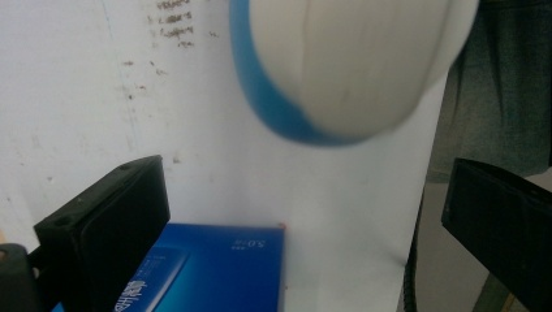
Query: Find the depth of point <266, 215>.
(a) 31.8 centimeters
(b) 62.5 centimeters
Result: a
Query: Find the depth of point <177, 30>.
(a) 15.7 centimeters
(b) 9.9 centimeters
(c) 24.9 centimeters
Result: c
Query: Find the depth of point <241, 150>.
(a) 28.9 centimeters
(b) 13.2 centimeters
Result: a
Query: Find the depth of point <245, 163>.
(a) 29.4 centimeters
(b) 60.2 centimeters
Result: a
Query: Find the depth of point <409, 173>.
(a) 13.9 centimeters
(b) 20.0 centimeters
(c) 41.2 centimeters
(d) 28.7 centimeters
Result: d
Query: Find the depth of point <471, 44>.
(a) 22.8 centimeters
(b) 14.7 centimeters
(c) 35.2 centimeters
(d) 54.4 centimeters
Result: c
